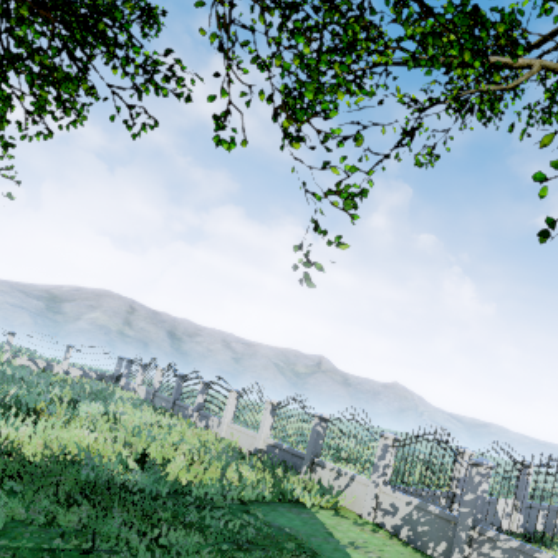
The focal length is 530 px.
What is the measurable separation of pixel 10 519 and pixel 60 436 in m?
6.46

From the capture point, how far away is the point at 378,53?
73.9ft

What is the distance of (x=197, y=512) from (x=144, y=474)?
1885mm

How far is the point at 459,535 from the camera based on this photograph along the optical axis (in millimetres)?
10145

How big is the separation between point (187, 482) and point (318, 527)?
338 centimetres

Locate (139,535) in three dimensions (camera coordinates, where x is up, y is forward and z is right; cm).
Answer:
(-402, 810, -214)

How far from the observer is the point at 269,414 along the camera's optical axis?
18.7 meters

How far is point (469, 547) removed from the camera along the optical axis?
32.7ft

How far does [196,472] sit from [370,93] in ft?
38.0

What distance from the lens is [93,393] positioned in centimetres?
2760

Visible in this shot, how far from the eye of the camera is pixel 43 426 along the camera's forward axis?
1400 cm

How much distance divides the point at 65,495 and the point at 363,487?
730 cm

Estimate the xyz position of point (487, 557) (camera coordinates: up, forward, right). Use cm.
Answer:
(-566, 953, 424)

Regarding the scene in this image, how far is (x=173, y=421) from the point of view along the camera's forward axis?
77.2ft

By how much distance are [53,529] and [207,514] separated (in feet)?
9.01

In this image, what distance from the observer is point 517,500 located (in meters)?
15.7

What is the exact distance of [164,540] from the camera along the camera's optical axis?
8266mm

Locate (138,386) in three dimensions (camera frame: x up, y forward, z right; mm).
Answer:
(-6692, 32730, -8210)
